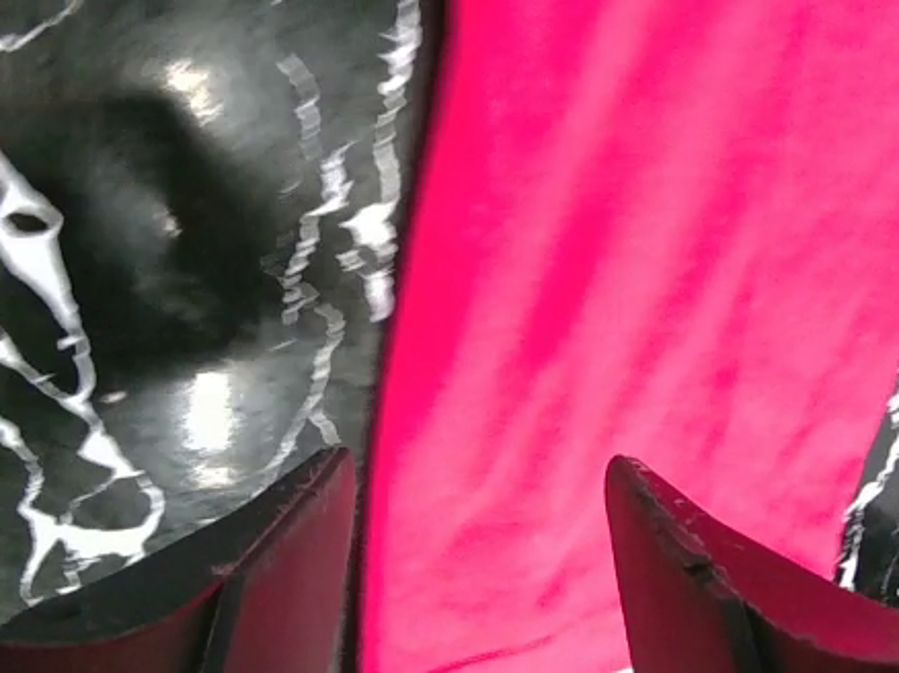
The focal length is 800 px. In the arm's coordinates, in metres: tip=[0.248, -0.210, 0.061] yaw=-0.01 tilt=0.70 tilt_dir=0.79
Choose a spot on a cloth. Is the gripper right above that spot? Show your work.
Cloth: pixel (721, 78)
Where the gripper would land: (379, 385)
Gap right in the picture ≈ 0.093 m
Gap up in the picture ≈ 0.068 m
Picture right, in the arm's axes = (cos(yaw), sin(yaw)) = (cos(-0.01), sin(-0.01)) = (1.000, -0.010)
Picture up, in the arm's axes = (-sin(yaw), cos(yaw)) = (0.010, 1.000)
Move = gap right × picture right + gap up × picture up = 0.093 × (1.000, -0.010) + 0.068 × (0.010, 1.000) = (0.094, 0.067) m
New position = tip + move = (0.248, -0.210) + (0.094, 0.067) = (0.342, -0.143) m
Length of the move = √(0.094² + 0.067²) = 0.115 m
Lined up (within 0.02 m)? 0.115 ≥ 0.02, so no
